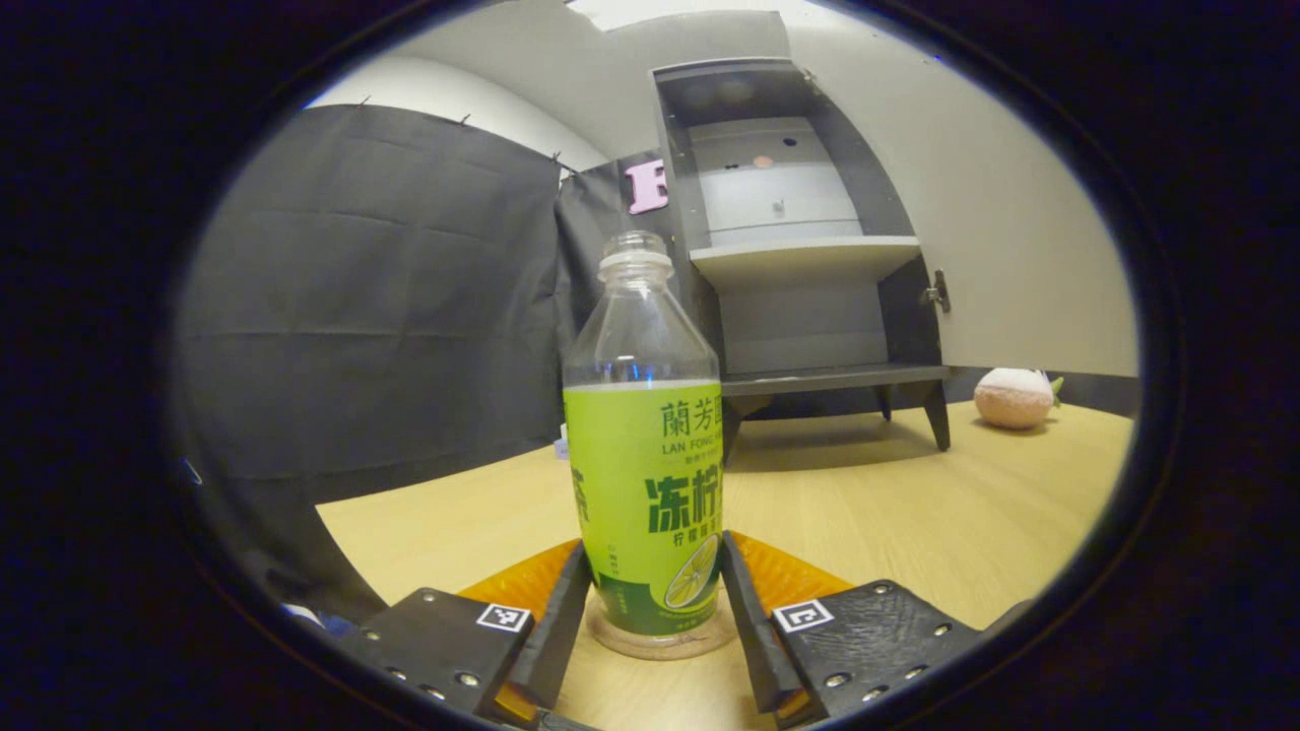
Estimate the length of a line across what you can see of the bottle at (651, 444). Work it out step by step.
True size ~ 5.5 cm
Opposite edges: (567, 444), (722, 444)
Size in pixels = 722 - 567 = 155 px
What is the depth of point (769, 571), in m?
0.09
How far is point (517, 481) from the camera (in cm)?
39.8
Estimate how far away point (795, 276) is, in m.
0.48
